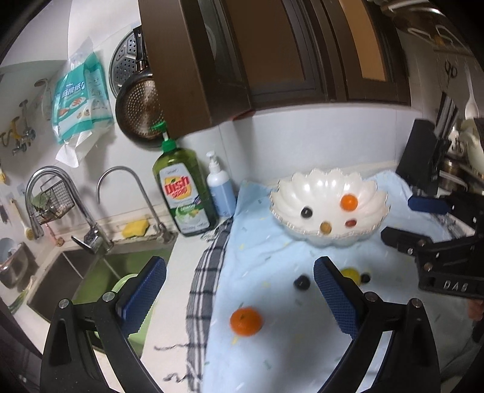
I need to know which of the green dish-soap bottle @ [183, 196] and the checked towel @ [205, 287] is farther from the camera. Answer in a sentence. The green dish-soap bottle is more distant.
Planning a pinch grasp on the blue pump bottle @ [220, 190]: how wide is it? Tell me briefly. About 5.7 cm.
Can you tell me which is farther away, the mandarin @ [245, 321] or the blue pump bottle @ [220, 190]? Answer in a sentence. That's the blue pump bottle.
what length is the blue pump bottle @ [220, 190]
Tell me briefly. close to 17.5 cm
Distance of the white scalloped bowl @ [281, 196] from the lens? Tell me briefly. Close to 45.8 cm.
